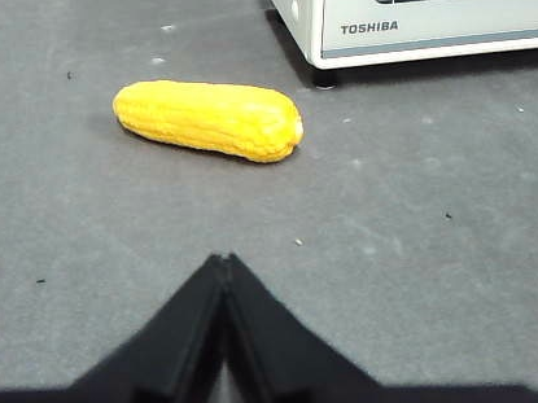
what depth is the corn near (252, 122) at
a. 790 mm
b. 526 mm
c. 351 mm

c.

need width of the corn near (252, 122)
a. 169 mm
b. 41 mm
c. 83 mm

b.

